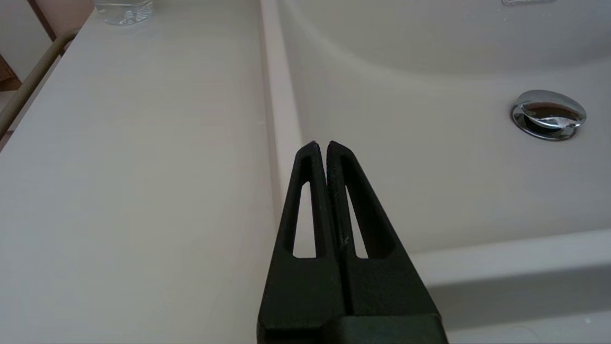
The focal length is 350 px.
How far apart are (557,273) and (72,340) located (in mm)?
250

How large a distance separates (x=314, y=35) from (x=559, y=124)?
0.920 ft

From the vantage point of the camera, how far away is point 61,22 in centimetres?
50.1

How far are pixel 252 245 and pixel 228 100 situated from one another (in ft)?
0.517

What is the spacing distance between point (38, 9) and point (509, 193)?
0.659 meters

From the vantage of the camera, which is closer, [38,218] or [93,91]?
[38,218]

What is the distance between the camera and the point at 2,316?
198mm

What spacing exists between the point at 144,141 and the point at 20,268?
5.05 inches

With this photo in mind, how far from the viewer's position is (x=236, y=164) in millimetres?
276

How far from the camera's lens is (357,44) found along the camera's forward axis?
0.402 m

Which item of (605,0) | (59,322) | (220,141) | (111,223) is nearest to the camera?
(59,322)

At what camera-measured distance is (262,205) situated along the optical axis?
0.250 m

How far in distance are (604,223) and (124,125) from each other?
0.435m

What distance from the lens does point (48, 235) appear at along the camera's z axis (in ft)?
0.769

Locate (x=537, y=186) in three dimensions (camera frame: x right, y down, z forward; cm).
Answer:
(22.0, 1.4, 32.8)

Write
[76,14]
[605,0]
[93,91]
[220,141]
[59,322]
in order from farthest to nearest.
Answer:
[76,14], [605,0], [93,91], [220,141], [59,322]

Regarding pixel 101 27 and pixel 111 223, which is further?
pixel 101 27

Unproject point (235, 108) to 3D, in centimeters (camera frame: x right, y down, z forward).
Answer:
(-6.6, -6.0, 32.0)

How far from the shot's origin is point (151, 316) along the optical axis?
0.199m

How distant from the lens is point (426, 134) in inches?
14.49

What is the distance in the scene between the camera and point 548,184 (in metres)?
0.330

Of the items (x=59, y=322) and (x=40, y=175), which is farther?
(x=40, y=175)

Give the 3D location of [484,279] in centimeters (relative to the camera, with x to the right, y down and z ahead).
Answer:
(7.3, 4.4, 14.0)
